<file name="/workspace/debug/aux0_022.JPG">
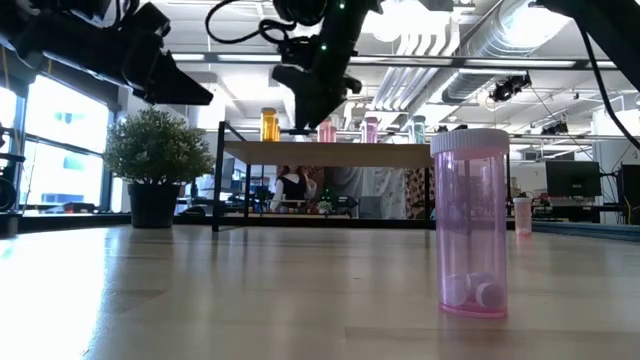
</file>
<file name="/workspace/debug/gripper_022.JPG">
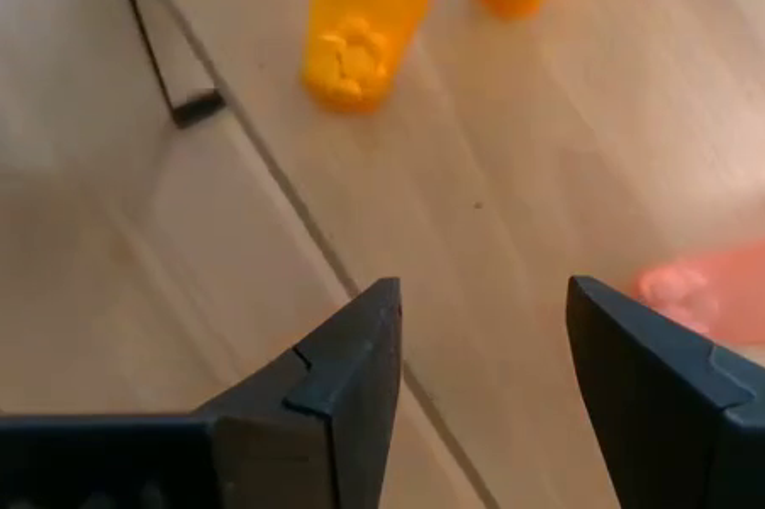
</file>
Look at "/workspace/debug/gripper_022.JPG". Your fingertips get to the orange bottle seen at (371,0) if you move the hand 0.023m to the left, 0.055m up and 0.009m forward.
